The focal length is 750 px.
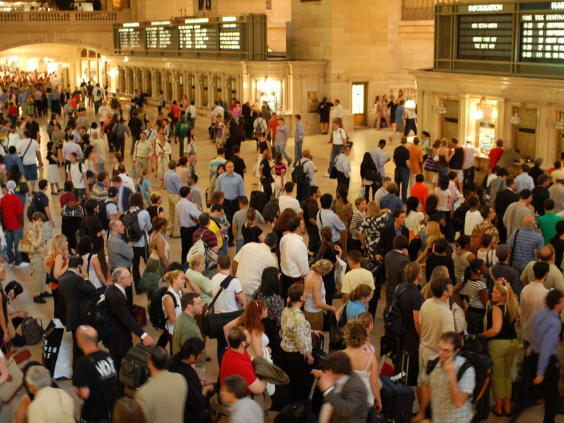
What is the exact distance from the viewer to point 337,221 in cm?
1017

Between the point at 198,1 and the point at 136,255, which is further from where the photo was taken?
the point at 198,1

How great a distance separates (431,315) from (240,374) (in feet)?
6.35

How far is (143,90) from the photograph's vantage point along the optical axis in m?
38.3

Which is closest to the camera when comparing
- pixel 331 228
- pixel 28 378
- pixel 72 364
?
pixel 28 378

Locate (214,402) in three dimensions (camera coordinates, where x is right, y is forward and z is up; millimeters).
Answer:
(-629, 6973, -1768)

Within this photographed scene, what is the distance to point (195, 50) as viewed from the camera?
1261 inches

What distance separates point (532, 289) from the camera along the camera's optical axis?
7483 mm

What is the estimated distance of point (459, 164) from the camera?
15000 millimetres

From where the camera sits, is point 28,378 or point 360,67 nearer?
point 28,378

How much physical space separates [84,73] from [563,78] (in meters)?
41.4

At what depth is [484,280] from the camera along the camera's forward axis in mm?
9155

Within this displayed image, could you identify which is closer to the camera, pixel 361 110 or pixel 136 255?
pixel 136 255

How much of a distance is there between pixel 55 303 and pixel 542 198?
7310 mm

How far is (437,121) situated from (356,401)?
13426mm

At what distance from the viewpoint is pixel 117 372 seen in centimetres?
774

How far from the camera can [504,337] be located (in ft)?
23.4

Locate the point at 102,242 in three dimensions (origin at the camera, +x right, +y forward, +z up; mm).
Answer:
(-2538, 10674, -439)

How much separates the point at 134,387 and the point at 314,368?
1.79m

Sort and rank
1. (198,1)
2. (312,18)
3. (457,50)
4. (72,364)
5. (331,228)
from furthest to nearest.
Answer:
(198,1), (312,18), (457,50), (331,228), (72,364)

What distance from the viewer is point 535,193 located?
38.1 feet

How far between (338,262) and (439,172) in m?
6.55

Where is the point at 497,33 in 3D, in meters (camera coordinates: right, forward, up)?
(4.71, 16.39, 3.89)
